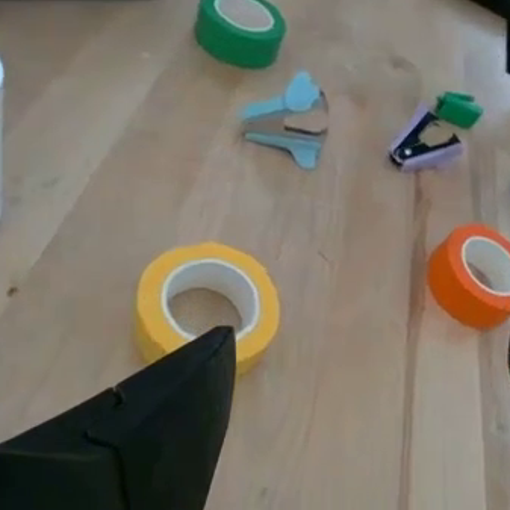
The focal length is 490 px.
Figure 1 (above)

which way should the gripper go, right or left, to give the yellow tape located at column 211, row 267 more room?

right

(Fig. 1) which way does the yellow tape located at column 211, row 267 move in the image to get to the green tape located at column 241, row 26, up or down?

up

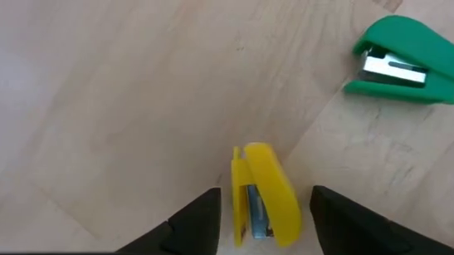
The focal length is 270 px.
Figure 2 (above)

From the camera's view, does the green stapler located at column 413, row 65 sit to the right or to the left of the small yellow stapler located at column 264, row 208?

right

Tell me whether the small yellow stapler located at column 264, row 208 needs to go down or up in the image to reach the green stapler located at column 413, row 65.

up

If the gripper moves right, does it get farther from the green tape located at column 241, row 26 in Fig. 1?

Yes.

